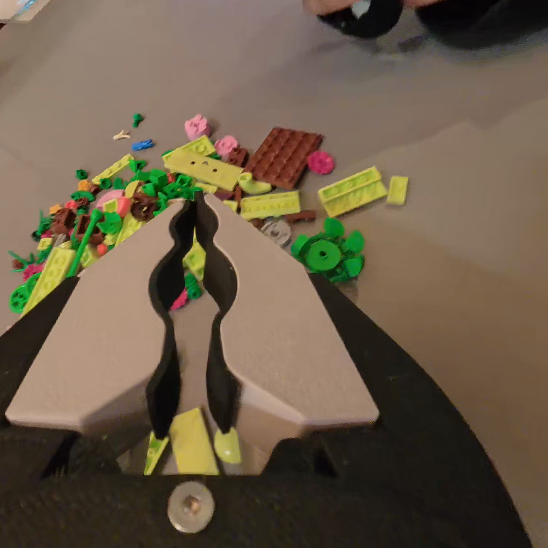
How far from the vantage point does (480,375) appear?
180 millimetres

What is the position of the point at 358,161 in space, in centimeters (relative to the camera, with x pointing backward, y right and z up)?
(-23.4, 4.6, 6.6)

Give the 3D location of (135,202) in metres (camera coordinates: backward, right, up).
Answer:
(-0.213, -0.081, 0.042)

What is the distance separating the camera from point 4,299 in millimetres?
215

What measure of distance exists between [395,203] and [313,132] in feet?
0.235

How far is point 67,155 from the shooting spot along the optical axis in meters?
0.266

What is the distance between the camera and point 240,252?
0.341ft

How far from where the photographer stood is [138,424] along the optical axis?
0.228ft

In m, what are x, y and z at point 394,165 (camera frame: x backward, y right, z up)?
(-0.230, 0.064, 0.062)

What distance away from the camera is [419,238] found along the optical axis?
210mm

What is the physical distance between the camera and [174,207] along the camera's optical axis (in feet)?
0.394

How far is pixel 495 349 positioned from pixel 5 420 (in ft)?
0.595

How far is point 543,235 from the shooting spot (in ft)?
0.671

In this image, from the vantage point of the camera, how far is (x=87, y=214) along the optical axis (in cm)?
23.0
